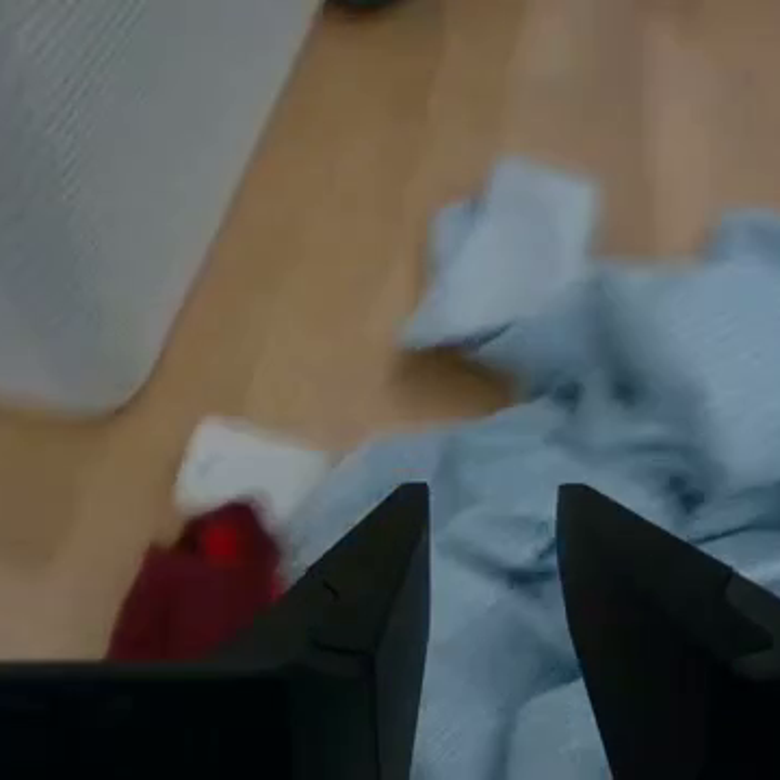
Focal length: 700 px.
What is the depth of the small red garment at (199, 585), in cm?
20.0
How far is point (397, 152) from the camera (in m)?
0.35
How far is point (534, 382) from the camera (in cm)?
25.7
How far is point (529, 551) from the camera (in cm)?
20.4
